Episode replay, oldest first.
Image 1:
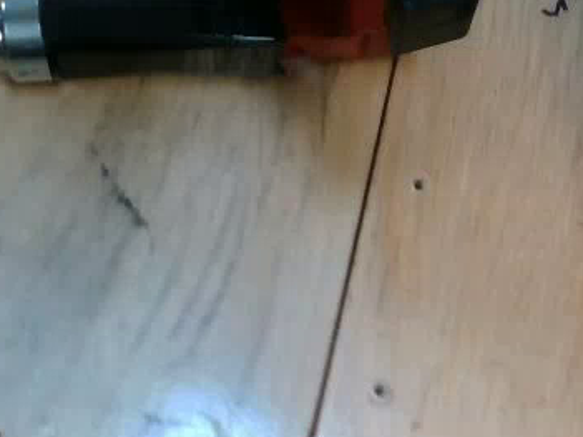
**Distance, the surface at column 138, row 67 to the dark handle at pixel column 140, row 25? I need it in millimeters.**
approx. 17 millimeters

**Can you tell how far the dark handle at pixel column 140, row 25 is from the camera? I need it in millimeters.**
approx. 311 millimeters

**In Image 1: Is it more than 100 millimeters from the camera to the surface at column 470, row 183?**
yes

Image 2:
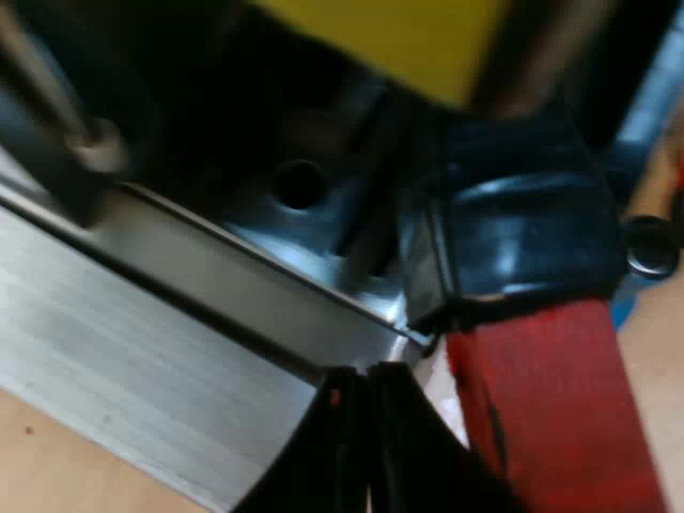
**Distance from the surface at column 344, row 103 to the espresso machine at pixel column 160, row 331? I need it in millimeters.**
approx. 105 millimeters

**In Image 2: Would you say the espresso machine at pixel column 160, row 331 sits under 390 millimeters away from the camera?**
yes

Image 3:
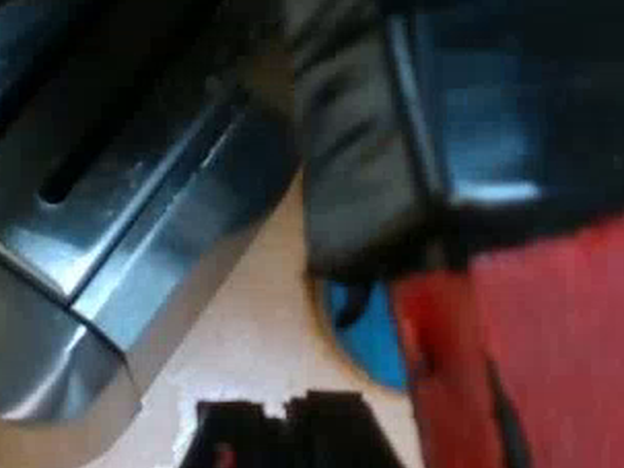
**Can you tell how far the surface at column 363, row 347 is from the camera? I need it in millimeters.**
approx. 280 millimeters

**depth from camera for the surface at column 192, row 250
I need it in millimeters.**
approx. 229 millimeters

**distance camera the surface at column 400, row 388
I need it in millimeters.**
approx. 286 millimeters

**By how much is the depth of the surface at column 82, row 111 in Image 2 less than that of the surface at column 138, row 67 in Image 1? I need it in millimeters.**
144 millimeters

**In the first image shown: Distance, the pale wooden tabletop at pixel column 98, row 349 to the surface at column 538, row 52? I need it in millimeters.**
approx. 181 millimeters

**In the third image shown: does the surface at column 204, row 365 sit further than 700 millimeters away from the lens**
no

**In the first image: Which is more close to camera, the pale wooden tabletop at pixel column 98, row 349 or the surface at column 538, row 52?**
the pale wooden tabletop at pixel column 98, row 349

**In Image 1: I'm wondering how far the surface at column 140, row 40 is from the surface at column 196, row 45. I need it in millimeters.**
approx. 17 millimeters

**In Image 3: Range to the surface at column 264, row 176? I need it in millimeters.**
approx. 237 millimeters

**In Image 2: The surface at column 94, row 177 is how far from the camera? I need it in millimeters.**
approx. 218 millimeters

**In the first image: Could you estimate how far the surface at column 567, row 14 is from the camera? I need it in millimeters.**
approx. 359 millimeters

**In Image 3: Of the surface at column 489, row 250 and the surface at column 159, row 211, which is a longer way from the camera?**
the surface at column 159, row 211

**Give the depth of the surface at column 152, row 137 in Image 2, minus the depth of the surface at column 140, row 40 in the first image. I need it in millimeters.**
-83 millimeters

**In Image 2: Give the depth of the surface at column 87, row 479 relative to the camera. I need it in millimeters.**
approx. 256 millimeters

